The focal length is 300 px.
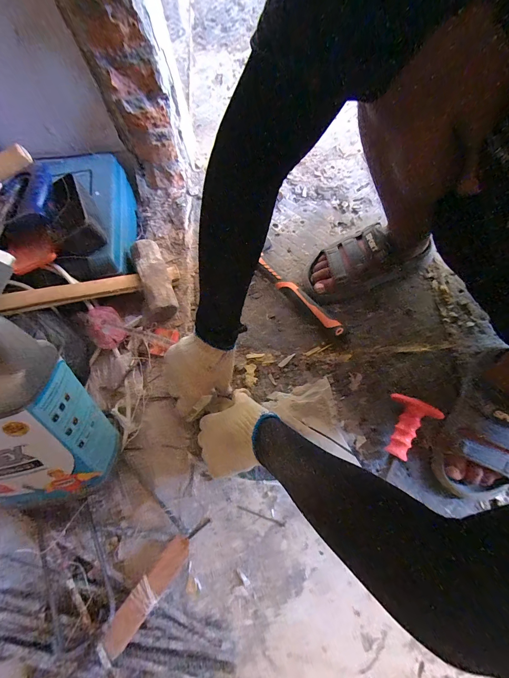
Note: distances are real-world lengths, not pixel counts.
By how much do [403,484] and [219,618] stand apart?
1.155 feet

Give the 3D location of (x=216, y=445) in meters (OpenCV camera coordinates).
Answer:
(-0.055, 0.157, 0.438)

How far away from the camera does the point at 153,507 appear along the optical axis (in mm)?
506

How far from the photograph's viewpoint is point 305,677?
418 mm

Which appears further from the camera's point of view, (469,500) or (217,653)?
(469,500)

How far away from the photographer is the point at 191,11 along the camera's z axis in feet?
3.434

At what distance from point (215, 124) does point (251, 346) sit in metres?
0.660

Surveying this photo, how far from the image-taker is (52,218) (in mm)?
545

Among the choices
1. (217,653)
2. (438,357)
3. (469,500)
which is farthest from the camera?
(438,357)

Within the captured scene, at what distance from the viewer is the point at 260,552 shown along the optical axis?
1.547 ft

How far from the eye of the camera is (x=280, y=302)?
60.9cm

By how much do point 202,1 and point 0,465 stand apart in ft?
5.048

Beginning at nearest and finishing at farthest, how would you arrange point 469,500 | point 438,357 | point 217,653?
1. point 217,653
2. point 469,500
3. point 438,357

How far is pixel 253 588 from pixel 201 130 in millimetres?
1029

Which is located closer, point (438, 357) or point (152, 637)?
point (152, 637)

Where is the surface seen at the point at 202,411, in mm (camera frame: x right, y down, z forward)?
(-95, 134, 547)

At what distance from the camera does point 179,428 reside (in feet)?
1.783

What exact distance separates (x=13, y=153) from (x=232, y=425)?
0.592m

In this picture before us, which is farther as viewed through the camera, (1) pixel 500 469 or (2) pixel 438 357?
(2) pixel 438 357

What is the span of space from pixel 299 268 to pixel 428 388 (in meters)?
0.342

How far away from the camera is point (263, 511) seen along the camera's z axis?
0.490 meters

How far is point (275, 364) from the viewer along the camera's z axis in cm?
57.9

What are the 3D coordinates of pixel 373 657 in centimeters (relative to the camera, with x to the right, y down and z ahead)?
(16.9, 45.2, 42.2)
